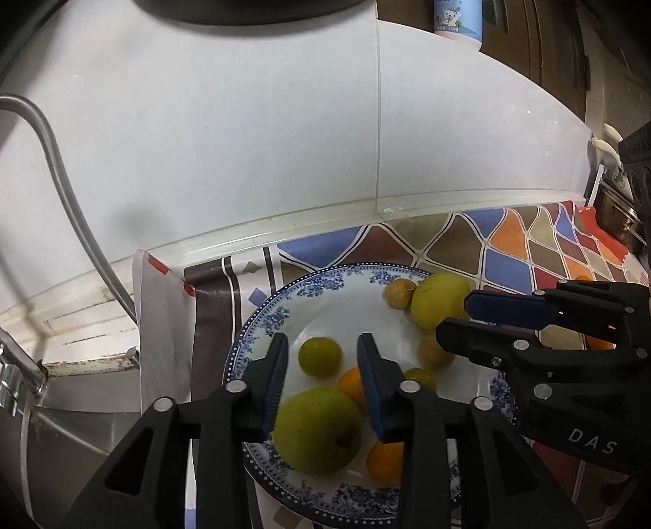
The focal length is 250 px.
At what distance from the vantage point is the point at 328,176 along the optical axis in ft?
0.713

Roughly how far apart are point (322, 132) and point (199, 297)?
0.612 ft

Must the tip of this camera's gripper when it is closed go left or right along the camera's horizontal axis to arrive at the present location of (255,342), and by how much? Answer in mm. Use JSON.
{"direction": "left", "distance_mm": 51}

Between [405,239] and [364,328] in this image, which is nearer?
[364,328]

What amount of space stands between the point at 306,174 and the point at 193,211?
0.107 meters

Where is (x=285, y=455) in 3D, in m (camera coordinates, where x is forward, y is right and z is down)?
(0.099, -0.018, 0.087)

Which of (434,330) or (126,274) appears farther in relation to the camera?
(126,274)

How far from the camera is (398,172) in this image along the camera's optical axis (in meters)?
0.232

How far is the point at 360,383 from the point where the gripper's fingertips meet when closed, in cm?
3.7

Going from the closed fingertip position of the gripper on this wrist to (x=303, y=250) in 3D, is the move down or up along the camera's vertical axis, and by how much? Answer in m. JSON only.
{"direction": "up", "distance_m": 0.058}

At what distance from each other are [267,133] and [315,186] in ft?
0.221

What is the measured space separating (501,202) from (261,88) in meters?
0.334

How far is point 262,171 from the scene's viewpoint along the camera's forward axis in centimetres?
19.6

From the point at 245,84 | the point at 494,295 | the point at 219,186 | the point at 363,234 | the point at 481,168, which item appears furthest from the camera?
the point at 481,168

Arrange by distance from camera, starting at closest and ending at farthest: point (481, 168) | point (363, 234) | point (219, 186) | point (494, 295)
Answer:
point (494, 295), point (219, 186), point (363, 234), point (481, 168)

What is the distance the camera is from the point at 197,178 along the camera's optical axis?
181 millimetres

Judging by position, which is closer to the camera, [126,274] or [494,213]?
[126,274]

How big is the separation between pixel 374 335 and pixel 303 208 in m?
0.132

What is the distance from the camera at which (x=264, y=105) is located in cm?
16.0

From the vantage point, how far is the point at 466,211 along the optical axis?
0.846 feet

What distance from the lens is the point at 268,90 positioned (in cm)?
15.2

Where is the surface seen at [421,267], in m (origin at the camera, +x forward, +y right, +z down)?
(0.254, 0.106, -0.010)

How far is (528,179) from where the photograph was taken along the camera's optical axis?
0.287 m

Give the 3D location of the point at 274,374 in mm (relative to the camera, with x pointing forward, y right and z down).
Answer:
(90, -19, 38)

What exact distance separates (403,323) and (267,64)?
0.237 meters

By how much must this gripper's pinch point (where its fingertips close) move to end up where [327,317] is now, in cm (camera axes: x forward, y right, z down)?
(7.6, 0.4, 0.0)

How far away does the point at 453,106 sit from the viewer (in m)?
0.193
